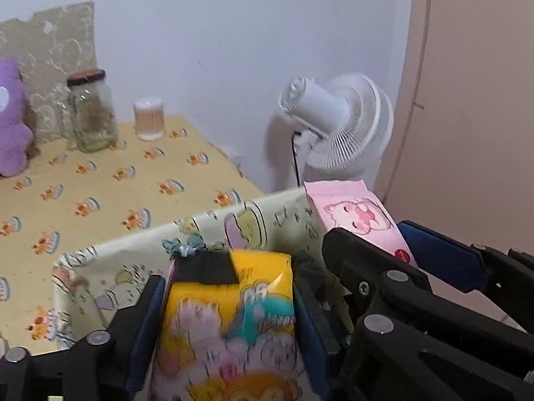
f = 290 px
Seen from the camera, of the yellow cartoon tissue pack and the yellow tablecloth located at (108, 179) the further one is the yellow tablecloth.
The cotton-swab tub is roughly five centimetres across.
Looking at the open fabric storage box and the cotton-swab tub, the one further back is the cotton-swab tub.
